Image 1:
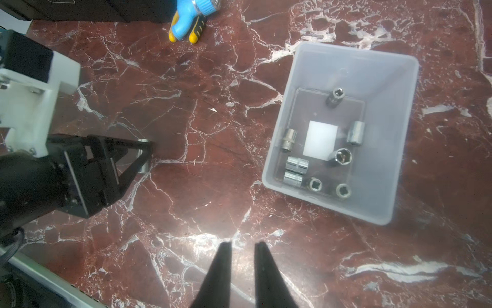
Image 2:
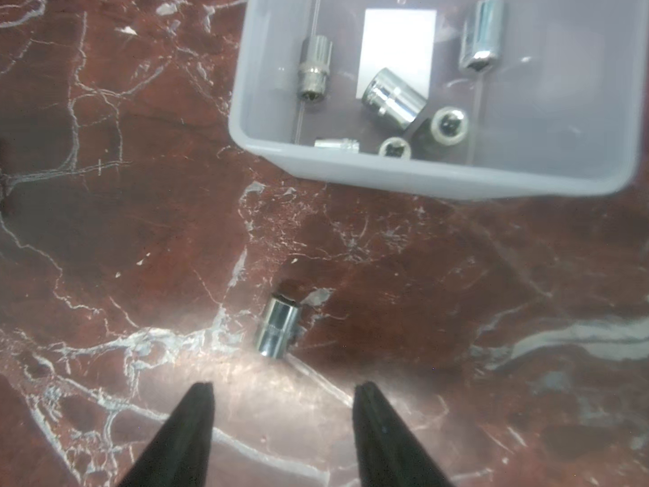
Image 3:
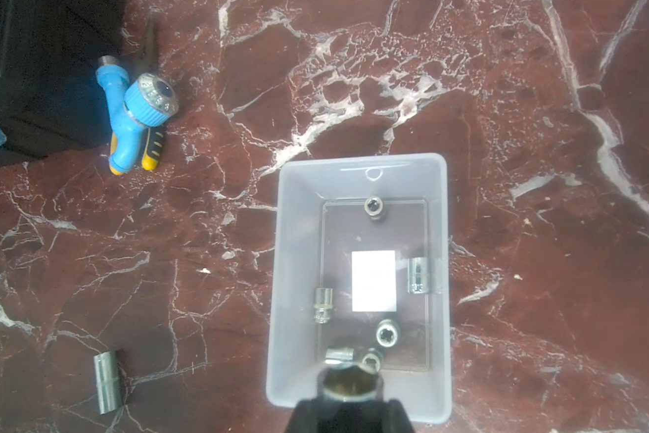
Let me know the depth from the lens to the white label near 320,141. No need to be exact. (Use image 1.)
approx. 228 millimeters

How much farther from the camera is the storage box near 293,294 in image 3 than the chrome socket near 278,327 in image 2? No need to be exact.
93 millimeters

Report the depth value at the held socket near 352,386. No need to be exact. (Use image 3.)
approx. 82 millimeters

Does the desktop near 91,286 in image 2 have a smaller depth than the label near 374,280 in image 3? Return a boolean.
true

